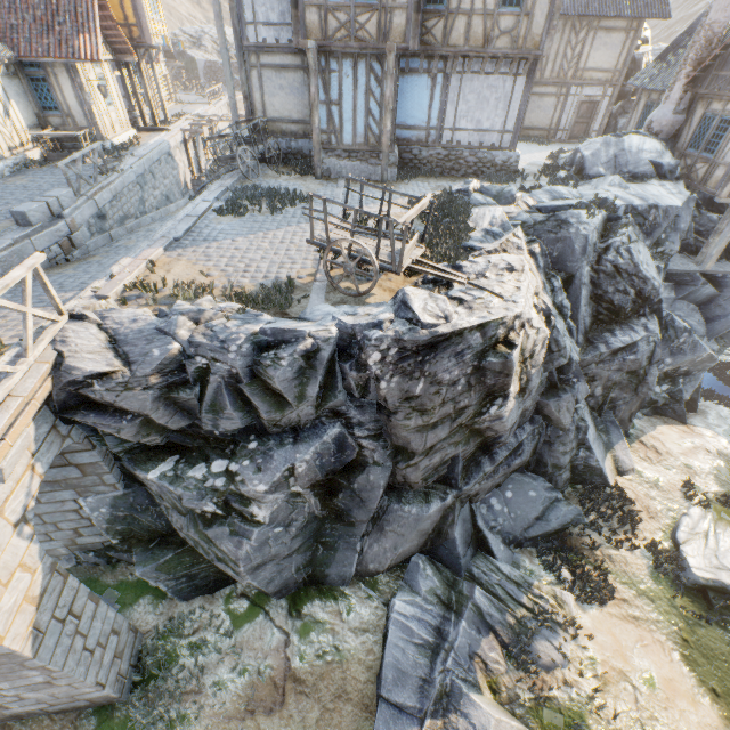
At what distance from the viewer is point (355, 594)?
9211 mm

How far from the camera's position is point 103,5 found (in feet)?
53.0

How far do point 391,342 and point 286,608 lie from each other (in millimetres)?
7136

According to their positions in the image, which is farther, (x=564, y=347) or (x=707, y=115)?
(x=707, y=115)

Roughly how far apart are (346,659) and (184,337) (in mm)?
7774

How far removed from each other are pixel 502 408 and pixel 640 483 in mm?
9316

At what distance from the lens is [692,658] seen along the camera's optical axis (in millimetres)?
9469

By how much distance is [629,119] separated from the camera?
786 inches

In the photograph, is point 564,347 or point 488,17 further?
point 488,17

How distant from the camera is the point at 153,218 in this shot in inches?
652

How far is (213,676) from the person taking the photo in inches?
299

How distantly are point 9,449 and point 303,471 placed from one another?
4.15 m

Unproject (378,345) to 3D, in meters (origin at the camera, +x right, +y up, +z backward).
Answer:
(0.22, 0.34, -6.19)

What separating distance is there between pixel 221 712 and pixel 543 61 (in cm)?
3063

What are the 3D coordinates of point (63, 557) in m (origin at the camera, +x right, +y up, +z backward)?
(-7.42, -4.73, -8.98)

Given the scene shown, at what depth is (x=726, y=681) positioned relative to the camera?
30.2 ft

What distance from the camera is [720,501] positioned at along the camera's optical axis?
42.4 ft

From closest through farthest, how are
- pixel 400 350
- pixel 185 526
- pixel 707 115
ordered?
pixel 400 350 → pixel 185 526 → pixel 707 115

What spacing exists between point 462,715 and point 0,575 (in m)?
8.69

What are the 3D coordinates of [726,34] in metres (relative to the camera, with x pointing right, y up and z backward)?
(15.74, 14.40, -15.91)

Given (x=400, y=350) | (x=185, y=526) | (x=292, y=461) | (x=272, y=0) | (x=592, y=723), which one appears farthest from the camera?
(x=272, y=0)

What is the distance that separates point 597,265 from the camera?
11438 millimetres

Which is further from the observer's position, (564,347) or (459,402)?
(564,347)
